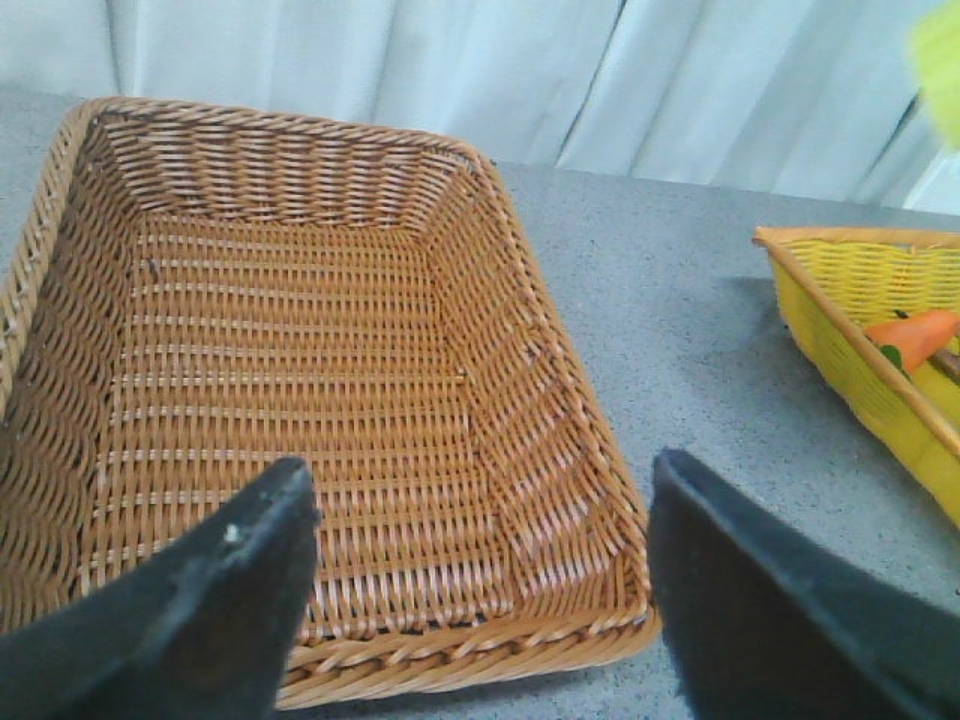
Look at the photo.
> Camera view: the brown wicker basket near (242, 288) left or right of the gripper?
left
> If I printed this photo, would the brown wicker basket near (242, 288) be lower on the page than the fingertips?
no
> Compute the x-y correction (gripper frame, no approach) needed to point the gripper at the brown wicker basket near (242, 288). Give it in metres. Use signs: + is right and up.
[-0.125, -0.048]
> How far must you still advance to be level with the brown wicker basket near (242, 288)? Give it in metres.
0.288
